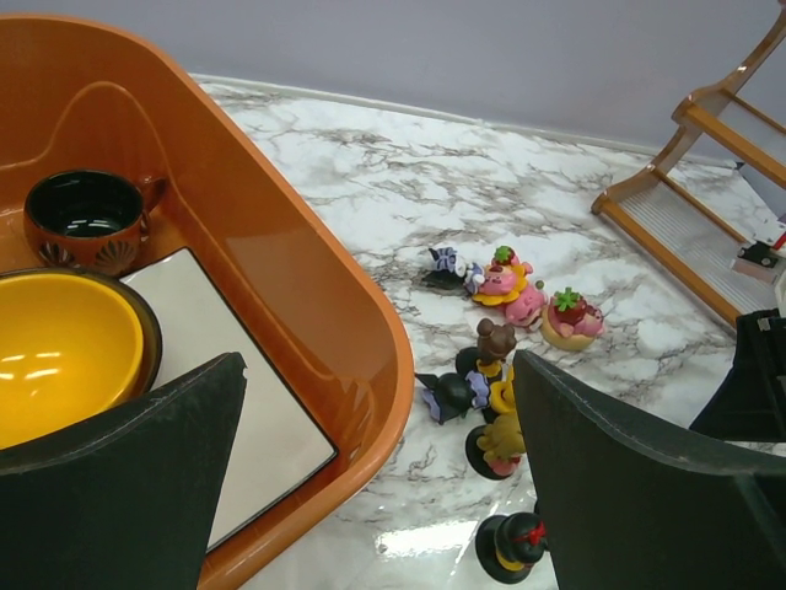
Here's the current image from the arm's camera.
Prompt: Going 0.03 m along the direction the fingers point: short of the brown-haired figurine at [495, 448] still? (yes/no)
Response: yes

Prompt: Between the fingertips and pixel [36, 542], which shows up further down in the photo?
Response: pixel [36, 542]

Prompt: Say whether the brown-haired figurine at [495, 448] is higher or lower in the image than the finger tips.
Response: lower

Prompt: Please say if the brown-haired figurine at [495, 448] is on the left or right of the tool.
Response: right

